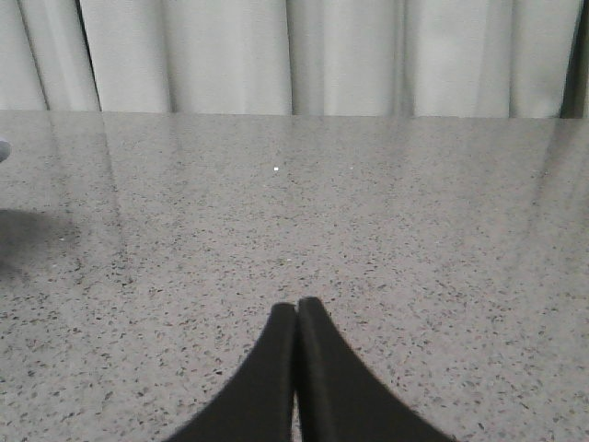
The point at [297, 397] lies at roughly 10 centimetres from the camera.
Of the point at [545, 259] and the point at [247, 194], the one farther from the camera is the point at [247, 194].
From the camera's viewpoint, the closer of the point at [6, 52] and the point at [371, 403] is the point at [371, 403].
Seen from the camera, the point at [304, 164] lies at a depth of 44 centimetres.
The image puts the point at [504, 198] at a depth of 37 centimetres.
